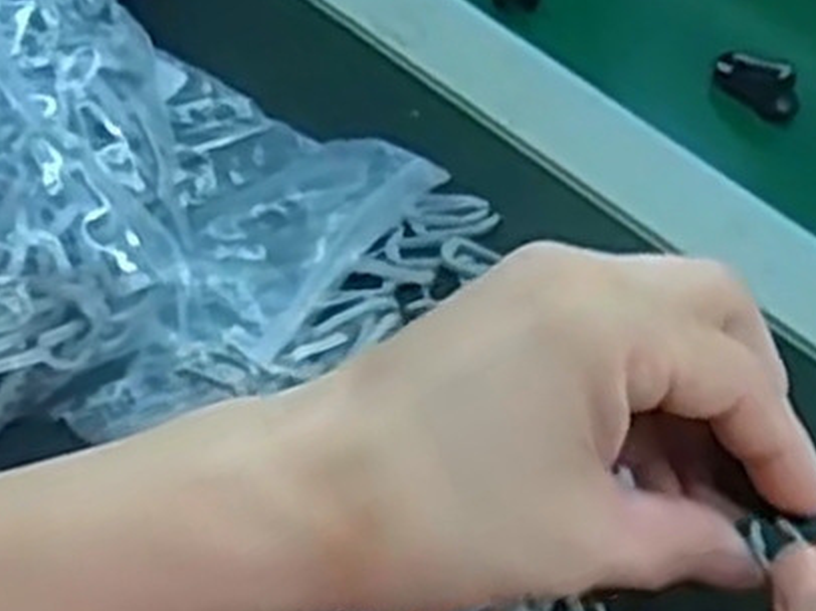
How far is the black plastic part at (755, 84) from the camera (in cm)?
54.1
